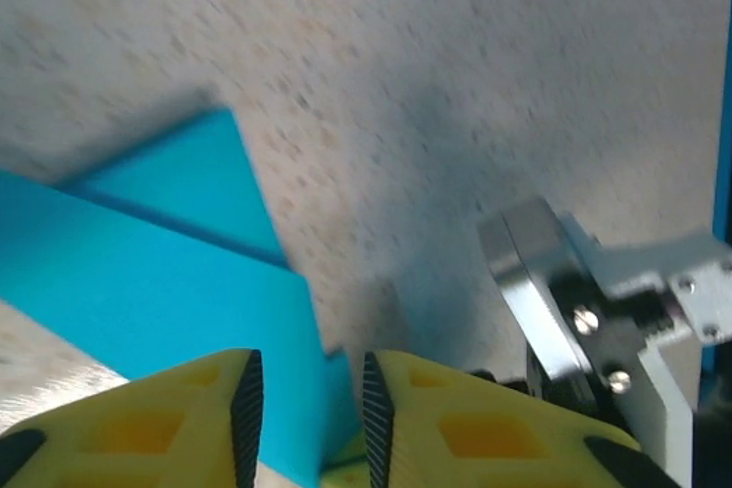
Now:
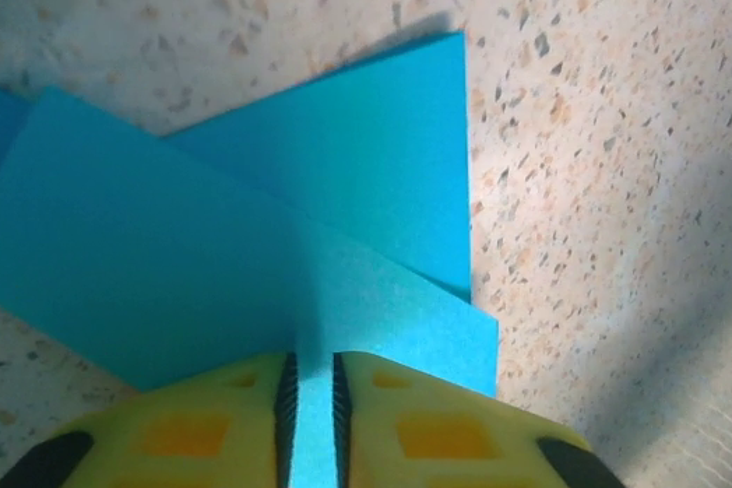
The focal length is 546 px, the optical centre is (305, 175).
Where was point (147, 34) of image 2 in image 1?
[69, 120]
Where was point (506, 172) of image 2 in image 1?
[303, 181]
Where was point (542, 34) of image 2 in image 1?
[301, 96]
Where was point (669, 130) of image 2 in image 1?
[423, 146]
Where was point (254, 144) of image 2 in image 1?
[134, 172]
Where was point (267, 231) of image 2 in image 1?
[149, 220]
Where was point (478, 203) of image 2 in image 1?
[288, 201]
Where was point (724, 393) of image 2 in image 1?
hidden
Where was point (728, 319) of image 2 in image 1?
hidden
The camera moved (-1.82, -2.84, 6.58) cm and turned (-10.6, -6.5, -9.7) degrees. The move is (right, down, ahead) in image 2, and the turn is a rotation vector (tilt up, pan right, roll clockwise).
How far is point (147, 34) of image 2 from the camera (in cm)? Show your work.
Match in image 1: (69, 120)
Lens distortion: small
Without the rotation = (69, 120) rotated by (10.6, 6.5, 9.7) degrees = (152, -15)
Parallax in y = -15 - 34 = -49 px
Pixels from centre = -15 - 175 = -190 px
Depth = (focal length * move down - pixels from centre * move ahead) / parallax = (546 * (-2.84) - (-190) * 6.58) / (-49) = (-1550.64 - (-1250.2)) / (-49) = -300.44 / (-49) = 6.1 cm
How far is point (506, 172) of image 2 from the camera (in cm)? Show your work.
Match in image 1: (303, 181)
Lens distortion: small
Without the rotation = (303, 181) rotated by (10.6, 6.5, 9.7) degrees = (373, 84)
Parallax in x = 373 - 506 = -133 px
Pixels from centre = 373 - 305 = 68 px
Depth = (focal length * move right - pixels from centre * move ahead) / parallax = (546 * (-1.82) - 68 * 6.58) / (-133) = (-993.72 - 447.44) / (-133) = -1441.16 / (-133) = 10.8 cm
